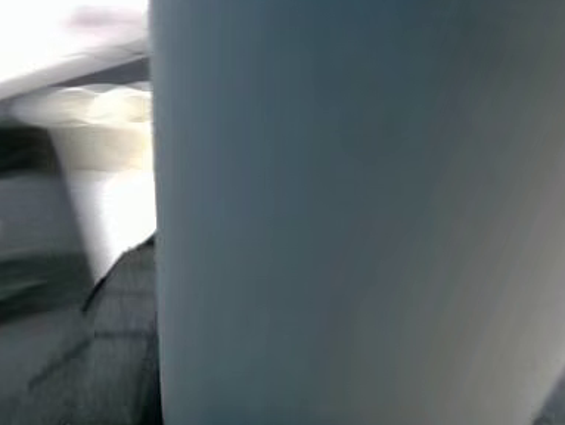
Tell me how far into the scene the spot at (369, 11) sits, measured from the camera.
4.2 centimetres.
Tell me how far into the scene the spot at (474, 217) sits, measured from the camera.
4.7 centimetres.
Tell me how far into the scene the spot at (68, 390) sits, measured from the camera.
6.1 centimetres.
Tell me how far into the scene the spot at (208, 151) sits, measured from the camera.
5.1 centimetres.
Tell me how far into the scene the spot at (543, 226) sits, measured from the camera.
4.9 centimetres.
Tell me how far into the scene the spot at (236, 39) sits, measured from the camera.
4.6 centimetres.
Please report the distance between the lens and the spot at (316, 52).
4.3 centimetres.
